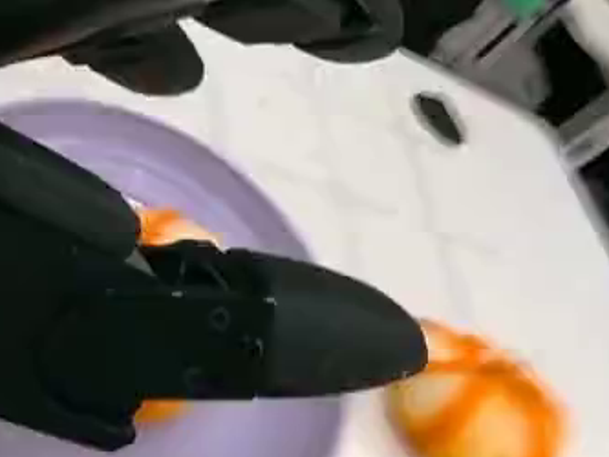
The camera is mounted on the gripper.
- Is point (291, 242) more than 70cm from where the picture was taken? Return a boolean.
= False
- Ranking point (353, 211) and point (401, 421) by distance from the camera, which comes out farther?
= point (353, 211)
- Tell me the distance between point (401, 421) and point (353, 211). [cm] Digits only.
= 14.4
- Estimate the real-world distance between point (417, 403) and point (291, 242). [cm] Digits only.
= 9.8
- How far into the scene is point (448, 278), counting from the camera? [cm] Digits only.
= 47.8
